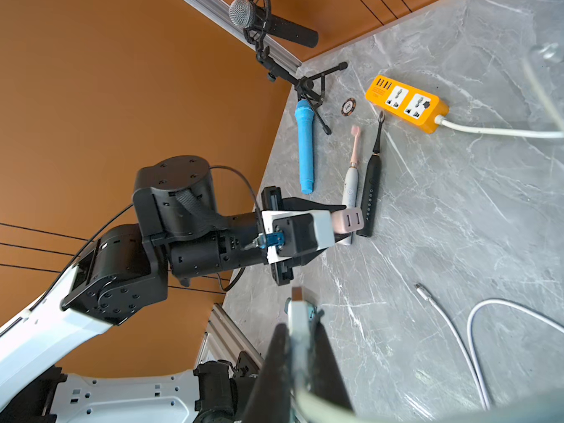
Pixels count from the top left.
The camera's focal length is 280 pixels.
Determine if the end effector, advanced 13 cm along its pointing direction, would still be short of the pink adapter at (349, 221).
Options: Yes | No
Yes
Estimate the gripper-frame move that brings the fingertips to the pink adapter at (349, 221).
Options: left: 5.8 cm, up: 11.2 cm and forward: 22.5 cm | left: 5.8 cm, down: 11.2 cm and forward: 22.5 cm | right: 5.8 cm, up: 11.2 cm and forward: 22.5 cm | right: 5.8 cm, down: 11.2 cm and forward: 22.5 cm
right: 5.8 cm, down: 11.2 cm and forward: 22.5 cm
